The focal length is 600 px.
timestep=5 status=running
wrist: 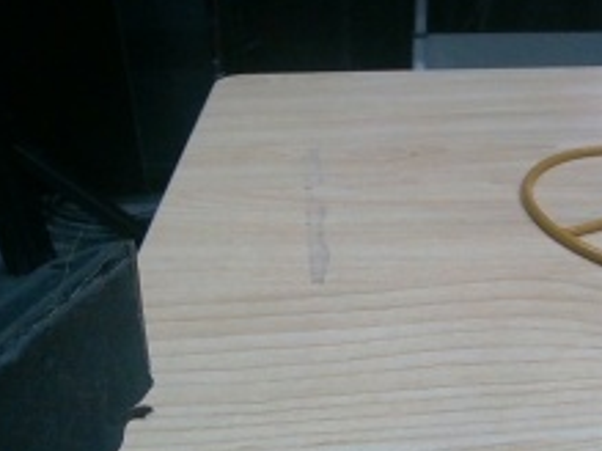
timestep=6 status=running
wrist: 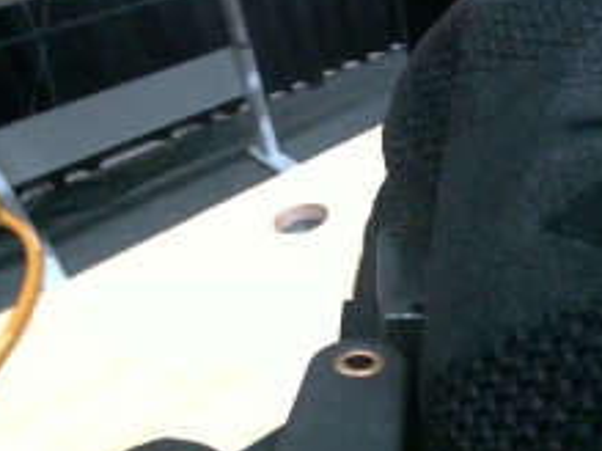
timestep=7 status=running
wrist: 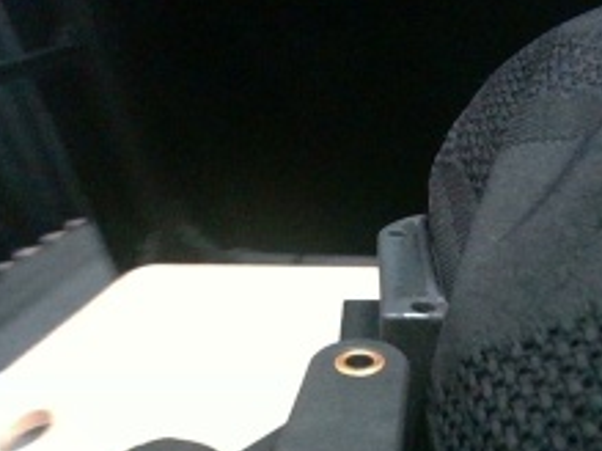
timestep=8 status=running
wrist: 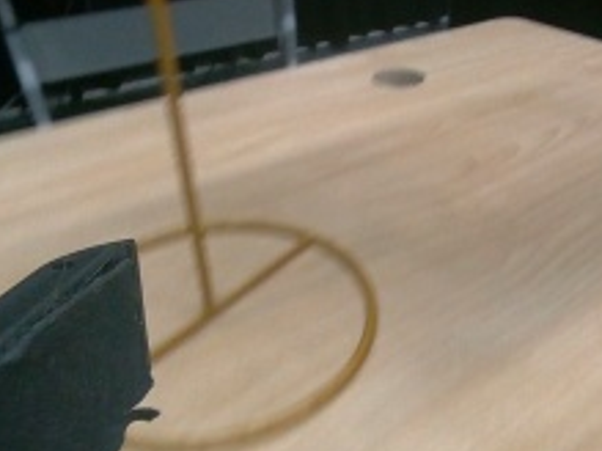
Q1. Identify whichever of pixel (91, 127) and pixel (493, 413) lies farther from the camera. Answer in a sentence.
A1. Pixel (91, 127) is deeper.

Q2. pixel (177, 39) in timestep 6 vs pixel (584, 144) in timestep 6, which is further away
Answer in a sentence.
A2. Pixel (177, 39) in timestep 6 is the farther one.

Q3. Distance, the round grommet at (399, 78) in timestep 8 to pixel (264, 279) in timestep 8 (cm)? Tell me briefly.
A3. Close to 31.8 cm.

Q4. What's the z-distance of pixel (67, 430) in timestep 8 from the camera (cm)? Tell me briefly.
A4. Maybe 7.3 cm.

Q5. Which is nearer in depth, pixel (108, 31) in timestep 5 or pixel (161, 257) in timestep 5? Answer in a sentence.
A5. That's pixel (161, 257) in timestep 5.

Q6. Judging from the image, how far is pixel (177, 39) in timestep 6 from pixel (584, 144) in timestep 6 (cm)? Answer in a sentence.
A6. It's about 192.0 cm.

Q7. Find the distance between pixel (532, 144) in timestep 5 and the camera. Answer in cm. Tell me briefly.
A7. Roughly 37.7 cm from the viewpoint.

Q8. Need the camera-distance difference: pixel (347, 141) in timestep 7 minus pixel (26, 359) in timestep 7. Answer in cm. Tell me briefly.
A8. About 59.9 cm further away.

